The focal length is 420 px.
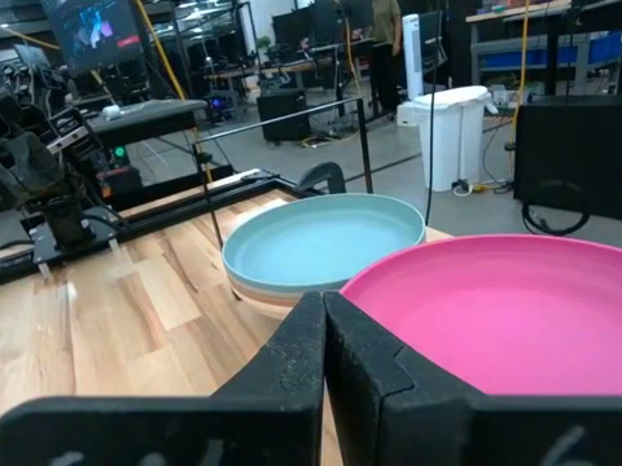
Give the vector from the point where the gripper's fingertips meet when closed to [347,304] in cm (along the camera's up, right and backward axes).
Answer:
(0.3, 0.4, 1.3)

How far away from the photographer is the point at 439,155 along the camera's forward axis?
2.948 metres

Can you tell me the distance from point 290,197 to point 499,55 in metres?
4.770

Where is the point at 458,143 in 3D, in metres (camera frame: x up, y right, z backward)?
(0.600, 0.975, -2.862)

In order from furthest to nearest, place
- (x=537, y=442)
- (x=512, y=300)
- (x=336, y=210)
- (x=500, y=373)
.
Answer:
(x=336, y=210) > (x=512, y=300) > (x=500, y=373) > (x=537, y=442)

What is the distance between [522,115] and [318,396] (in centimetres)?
260.1

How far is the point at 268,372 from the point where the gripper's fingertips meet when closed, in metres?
0.046

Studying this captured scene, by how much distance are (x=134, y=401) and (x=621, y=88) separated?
3121mm

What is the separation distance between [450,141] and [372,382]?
9.922 ft

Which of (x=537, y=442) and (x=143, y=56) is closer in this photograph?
(x=537, y=442)

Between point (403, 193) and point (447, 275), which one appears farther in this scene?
point (403, 193)

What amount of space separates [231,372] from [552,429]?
0.360 metres

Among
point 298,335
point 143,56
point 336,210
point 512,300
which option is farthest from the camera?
point 143,56

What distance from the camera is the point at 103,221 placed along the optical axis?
696 millimetres

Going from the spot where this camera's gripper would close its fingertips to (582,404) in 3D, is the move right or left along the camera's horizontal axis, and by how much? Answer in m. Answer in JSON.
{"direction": "right", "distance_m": 0.019}

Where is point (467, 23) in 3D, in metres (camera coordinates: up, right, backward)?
(2.288, 1.698, -4.686)

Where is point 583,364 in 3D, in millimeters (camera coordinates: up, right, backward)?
(-74, 153, -244)

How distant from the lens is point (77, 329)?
46.7 centimetres

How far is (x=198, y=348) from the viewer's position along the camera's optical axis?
0.402 meters

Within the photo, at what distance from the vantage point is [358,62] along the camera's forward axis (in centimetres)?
485.5

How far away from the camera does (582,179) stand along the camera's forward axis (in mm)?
2246

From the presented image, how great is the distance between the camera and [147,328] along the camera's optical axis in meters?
0.449

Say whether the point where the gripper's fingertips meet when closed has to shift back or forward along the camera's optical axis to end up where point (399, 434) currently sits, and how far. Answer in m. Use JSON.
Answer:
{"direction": "back", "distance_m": 0.054}

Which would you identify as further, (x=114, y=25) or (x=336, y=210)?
(x=114, y=25)

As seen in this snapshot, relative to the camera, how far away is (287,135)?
16.366 ft

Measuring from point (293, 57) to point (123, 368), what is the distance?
5.042 m

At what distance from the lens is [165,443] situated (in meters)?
0.034
